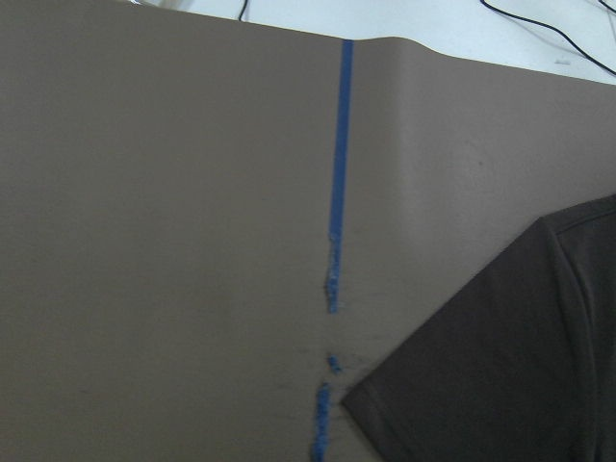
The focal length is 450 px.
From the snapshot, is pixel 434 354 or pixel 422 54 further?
pixel 422 54

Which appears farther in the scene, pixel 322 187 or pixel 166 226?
pixel 322 187

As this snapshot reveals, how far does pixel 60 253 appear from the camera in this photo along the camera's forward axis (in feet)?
0.981

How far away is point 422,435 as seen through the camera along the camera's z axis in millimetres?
286

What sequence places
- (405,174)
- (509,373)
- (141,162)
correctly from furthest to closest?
(405,174) > (141,162) > (509,373)

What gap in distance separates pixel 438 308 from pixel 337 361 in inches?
3.32

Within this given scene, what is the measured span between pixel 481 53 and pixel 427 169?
0.309 meters

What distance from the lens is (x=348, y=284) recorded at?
319mm

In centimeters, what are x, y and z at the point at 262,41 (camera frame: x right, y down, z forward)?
(-4.1, -17.0, 39.7)

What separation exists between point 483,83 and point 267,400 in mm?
337

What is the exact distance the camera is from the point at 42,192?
1.031ft

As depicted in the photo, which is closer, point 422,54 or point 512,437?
point 512,437

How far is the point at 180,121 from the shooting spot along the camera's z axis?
353 mm

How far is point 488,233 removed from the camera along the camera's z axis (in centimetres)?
35.3

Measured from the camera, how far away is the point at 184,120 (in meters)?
0.354

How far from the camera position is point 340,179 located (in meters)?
0.353

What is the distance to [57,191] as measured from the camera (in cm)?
31.6

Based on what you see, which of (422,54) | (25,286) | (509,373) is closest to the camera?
(25,286)

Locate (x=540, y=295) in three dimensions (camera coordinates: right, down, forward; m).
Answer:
(0.175, 0.047, 0.338)

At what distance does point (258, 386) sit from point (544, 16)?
0.643 m

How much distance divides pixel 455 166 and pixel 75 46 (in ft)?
1.081

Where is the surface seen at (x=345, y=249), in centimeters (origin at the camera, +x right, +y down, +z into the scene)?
(2.7, 1.2, 33.0)

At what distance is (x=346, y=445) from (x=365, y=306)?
0.294 ft
